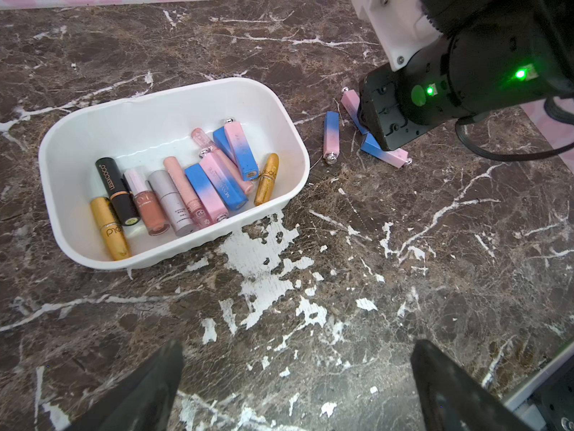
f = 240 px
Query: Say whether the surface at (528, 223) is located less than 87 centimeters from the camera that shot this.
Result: yes
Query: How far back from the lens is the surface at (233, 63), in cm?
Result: 39.8 centimeters
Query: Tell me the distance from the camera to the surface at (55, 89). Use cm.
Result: 33.3 centimeters
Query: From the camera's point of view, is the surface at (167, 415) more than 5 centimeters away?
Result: yes
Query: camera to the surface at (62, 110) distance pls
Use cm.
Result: 32.5 centimeters
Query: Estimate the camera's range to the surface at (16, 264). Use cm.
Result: 25.8 centimeters
